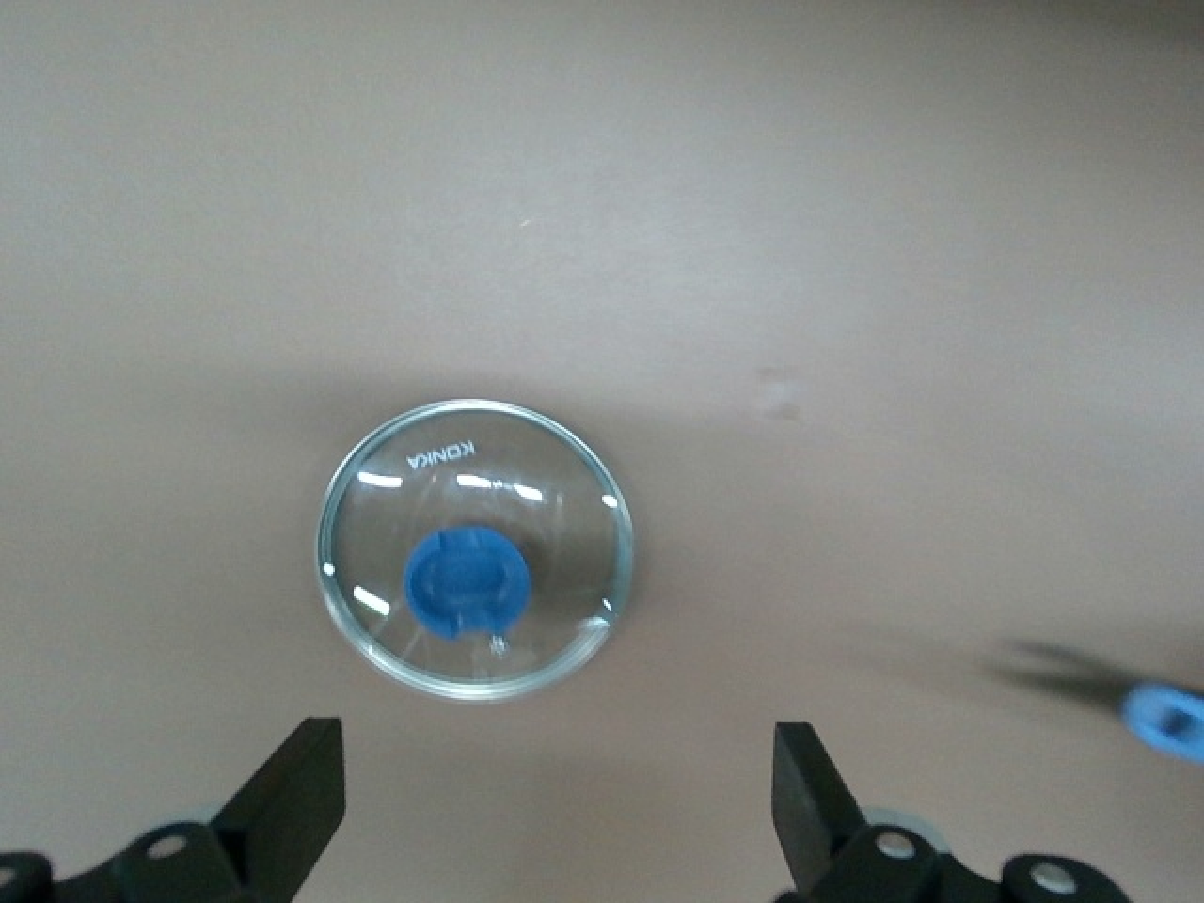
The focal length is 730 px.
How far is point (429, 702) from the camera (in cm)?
43.7
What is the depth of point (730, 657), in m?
0.44
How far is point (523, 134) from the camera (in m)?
0.37
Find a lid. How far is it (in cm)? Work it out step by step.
Position in the image: (475, 531)
Opposite edges: (316, 551), (631, 551)
Apparent size = 631 - 316 = 315 px
Physical size ≈ 17.8 cm
Depth = focal length × physical size / apparent size = 730 × 17.8 / 315 = 41.3 cm
